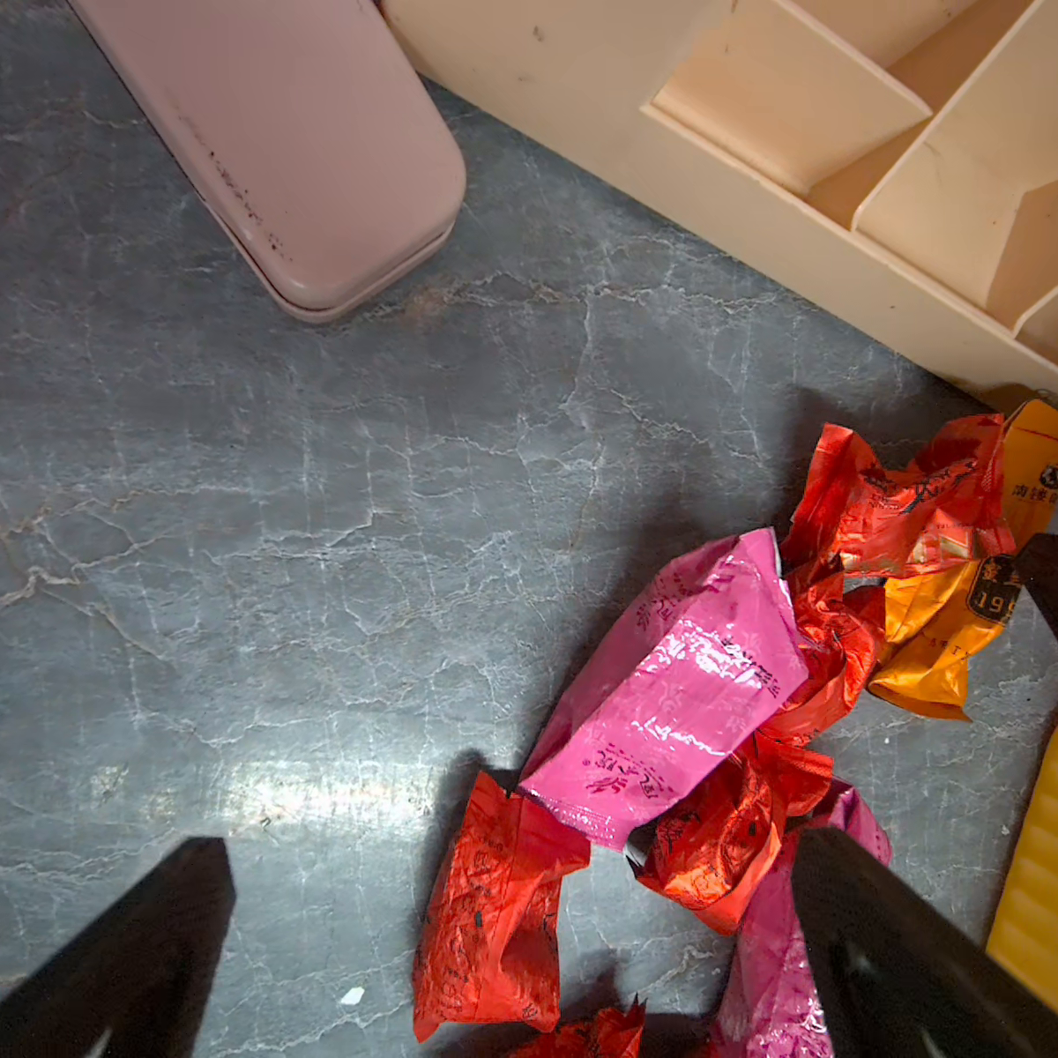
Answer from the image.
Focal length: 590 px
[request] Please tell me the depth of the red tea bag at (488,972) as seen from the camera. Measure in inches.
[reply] 8 inches.
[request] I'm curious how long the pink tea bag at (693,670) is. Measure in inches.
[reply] 5 inches.
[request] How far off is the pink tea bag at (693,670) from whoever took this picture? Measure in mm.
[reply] 197 millimeters.
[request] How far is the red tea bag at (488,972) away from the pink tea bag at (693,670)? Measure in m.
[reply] 0.12 meters.
